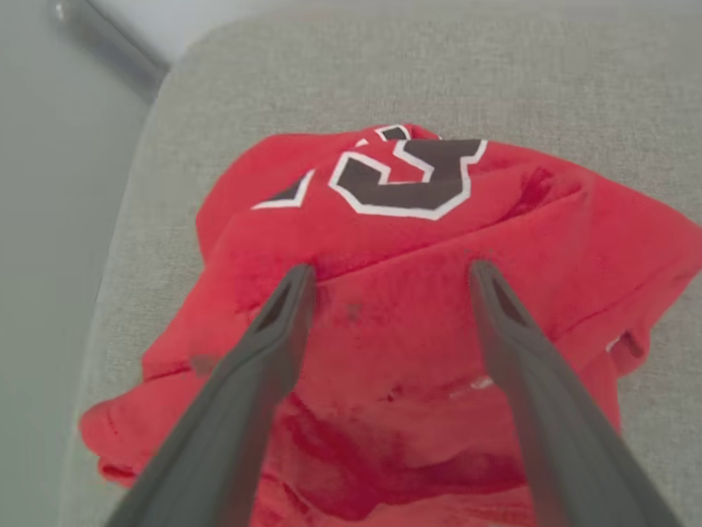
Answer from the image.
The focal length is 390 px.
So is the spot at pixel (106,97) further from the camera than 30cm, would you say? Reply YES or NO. YES
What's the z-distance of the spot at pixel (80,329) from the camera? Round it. 51cm
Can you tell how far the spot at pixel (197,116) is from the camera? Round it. 26cm
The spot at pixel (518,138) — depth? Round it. 19cm
